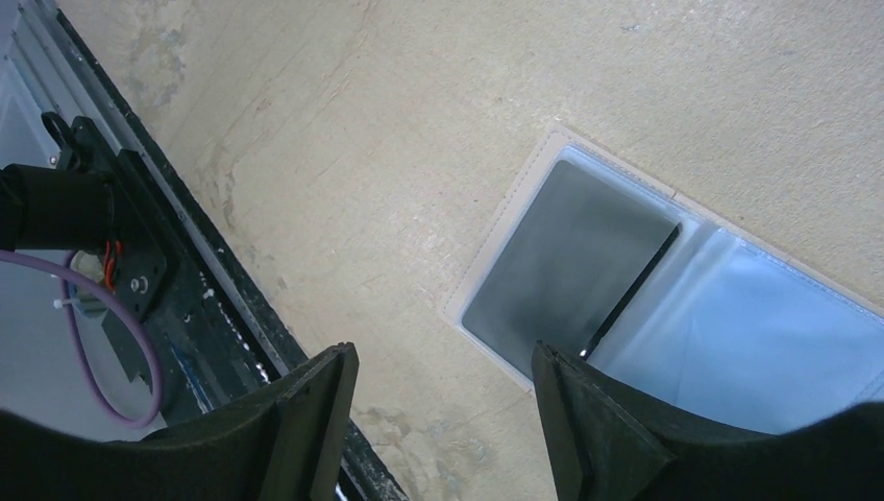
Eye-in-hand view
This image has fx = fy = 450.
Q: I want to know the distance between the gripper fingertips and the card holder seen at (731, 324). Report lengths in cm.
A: ~10.4 cm
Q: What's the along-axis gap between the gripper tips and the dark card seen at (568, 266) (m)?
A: ~0.041 m
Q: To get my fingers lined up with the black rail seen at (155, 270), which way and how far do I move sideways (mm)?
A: left: 219 mm
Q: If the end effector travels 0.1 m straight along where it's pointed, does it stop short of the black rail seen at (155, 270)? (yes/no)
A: yes
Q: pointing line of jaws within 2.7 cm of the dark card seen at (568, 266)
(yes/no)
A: no
